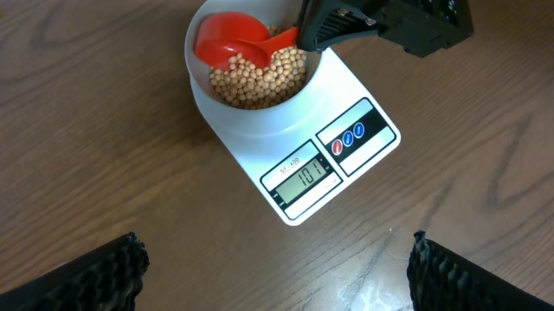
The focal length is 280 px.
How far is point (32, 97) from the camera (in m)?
0.329
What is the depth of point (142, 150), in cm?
31.5
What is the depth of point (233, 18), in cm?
22.5
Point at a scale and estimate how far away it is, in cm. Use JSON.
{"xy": [305, 143], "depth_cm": 28.7}
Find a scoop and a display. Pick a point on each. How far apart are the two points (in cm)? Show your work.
Scoop: at (234, 34), depth ≈ 22.3 cm
Display: at (305, 178), depth ≈ 28.5 cm
Gap across the image ≈ 13.5 cm
Depth gap = 28.5 − 22.3 = 6.2 cm
Straight-line distance = √(gap across the image² + depth gap²) = √(13.5² + 6.2²) = 14.9 cm
